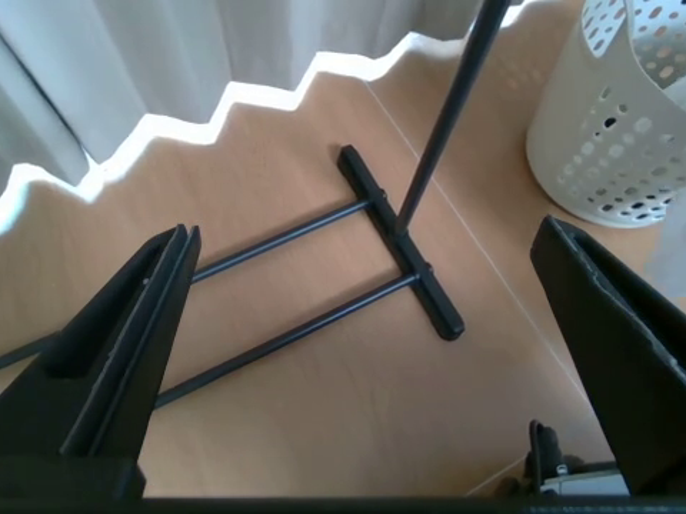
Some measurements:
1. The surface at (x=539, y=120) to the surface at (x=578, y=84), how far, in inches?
about 6.1 inches
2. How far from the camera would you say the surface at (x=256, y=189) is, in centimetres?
about 88.2 centimetres
